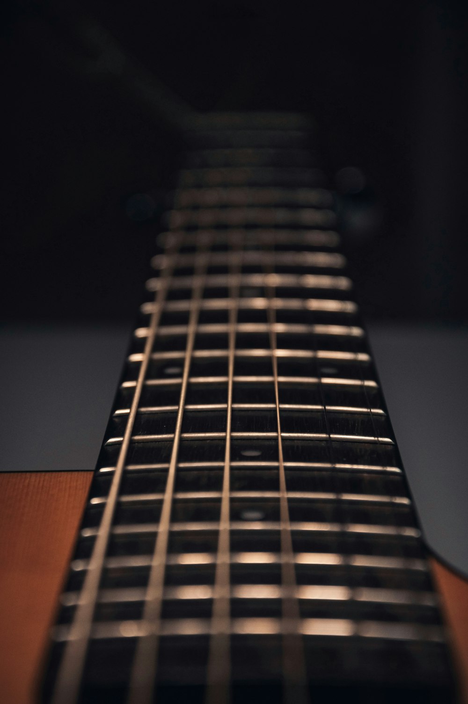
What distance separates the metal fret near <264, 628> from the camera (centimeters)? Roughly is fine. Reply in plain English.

Depth: 14cm.

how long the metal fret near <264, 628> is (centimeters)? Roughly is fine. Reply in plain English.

My estimate is 6cm.

